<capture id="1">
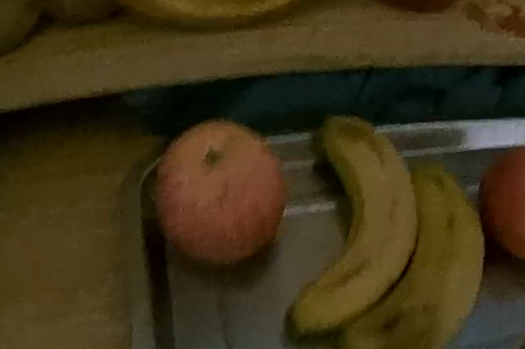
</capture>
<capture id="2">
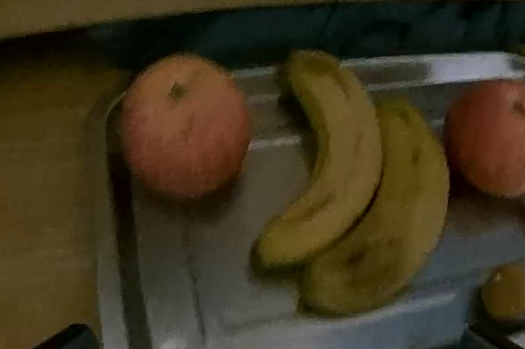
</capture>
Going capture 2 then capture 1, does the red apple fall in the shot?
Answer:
yes
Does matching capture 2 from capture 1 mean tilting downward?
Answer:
yes
